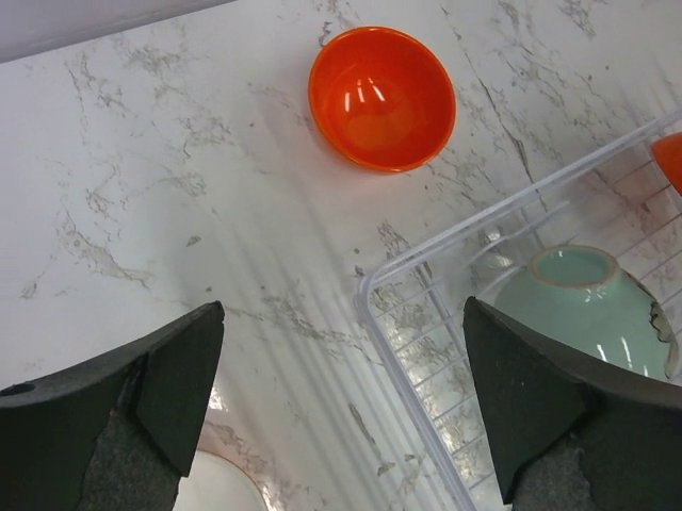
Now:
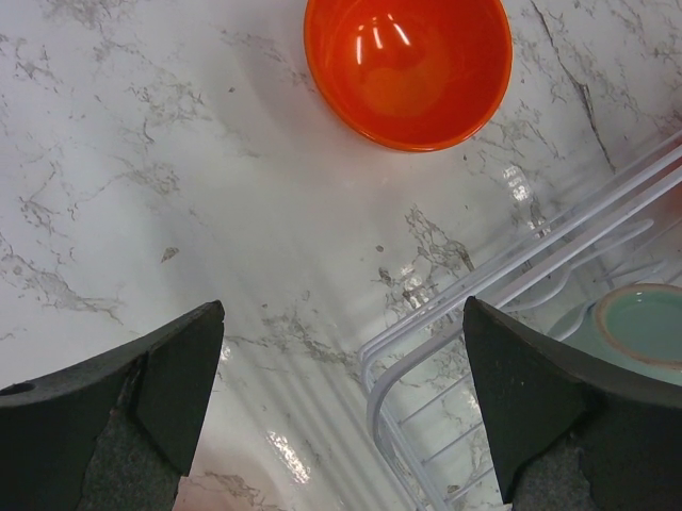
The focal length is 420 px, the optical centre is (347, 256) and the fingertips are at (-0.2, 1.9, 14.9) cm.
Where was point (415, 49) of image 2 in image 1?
[388, 103]
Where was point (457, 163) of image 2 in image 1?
[420, 191]
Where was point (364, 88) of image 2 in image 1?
[350, 128]
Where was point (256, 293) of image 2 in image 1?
[256, 276]
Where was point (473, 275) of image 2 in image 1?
[431, 278]
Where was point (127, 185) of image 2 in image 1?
[166, 187]
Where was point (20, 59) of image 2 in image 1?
[102, 93]
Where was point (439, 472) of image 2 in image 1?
[399, 441]
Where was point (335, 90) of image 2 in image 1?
[329, 127]
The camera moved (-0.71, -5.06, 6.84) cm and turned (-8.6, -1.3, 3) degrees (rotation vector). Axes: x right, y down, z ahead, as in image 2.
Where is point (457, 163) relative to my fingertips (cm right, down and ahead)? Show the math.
In image 1: (420, 191)
Lens distortion: small
With the camera's turn undone = (420, 191) rotated by (8.6, 1.3, -3) degrees = (427, 120)
Parallax in y = 120 − 163 = -43 px
Pixels from centre = 120 − 256 = -136 px
Depth = (focal length × move down − pixels from centre × move ahead) ÷ parallax = (420 × (-5.06) − (-136) × 6.84) ÷ (-43) = (-2125.2 − (-930.24)) ÷ (-43) = -1194.96 ÷ (-43) = 27.8 cm
Right of the camera ≈ 7.4 cm
Down from the camera ≈ -6.3 cm
Offset = (right, down, depth) − fingertips = (7.4, -6.3, 27.8) − (-0.2, 1.9, 14.9) = (7.6, -8.2, 12.9) cm
Between the fingers? no
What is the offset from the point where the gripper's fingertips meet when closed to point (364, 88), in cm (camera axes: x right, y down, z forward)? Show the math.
In image 1: (350, 128)
Lens distortion: small
With the camera's turn undone = (350, 128) rotated by (8.6, 1.3, -3) degrees = (351, 55)
Parallax in y = 55 − 88 = -33 px
Pixels from centre = 55 − 256 = -201 px
Depth = (focal length × move down − pixels from centre × move ahead) ÷ parallax = (420 × (-5.06) − (-201) × 6.84) ÷ (-33) = (-2125.2 − (-1374.84)) ÷ (-33) = -750.36 ÷ (-33) = 22.7 cm
Right of the camera = (x − centre x) × depth ÷ focal length = (364 − 347) × 22.7 ÷ 420 = 0.9 cm
Down from the camera = (y − centre y) × depth ÷ focal length = (88 − 256) × 22.7 ÷ 420 = -9.1 cm
Offset = (right, down, depth) − fingertips = (0.9, -9.1, 22.7) − (-0.2, 1.9, 14.9) = (1.1, -11.0, 7.8) cm
Between the fingers? no
